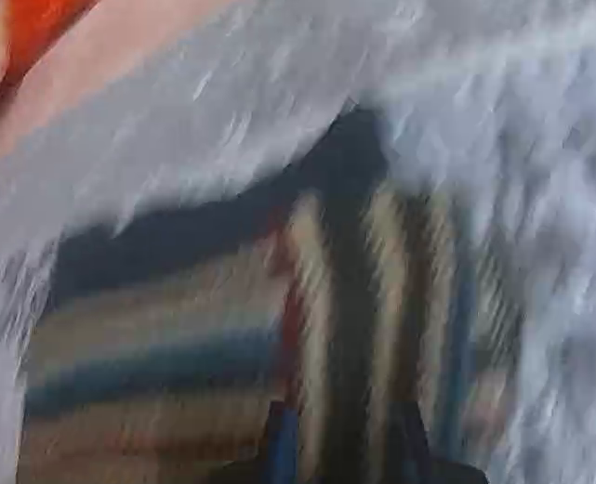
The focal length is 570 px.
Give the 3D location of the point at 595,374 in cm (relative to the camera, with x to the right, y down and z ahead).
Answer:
(9.7, 4.3, 16.6)

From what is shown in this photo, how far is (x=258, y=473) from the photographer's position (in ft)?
0.311

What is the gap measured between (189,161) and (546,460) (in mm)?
283

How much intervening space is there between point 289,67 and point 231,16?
4.49 inches

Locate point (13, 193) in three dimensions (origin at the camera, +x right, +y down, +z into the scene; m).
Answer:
(-0.314, -0.057, 0.574)

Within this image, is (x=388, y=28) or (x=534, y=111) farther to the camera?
(x=388, y=28)

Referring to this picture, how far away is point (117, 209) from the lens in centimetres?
40.8

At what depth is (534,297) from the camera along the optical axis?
0.625ft

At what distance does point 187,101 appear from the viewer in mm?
404

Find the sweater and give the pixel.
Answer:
(194, 380)

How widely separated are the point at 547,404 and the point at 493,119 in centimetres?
12.3

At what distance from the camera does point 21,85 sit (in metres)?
0.749

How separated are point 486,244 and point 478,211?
15 mm

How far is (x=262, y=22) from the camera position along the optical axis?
38.2 cm

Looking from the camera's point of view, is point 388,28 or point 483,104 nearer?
point 483,104

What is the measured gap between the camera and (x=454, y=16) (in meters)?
0.271

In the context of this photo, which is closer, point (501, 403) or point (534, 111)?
point (501, 403)

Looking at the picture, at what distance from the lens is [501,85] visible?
0.777 ft
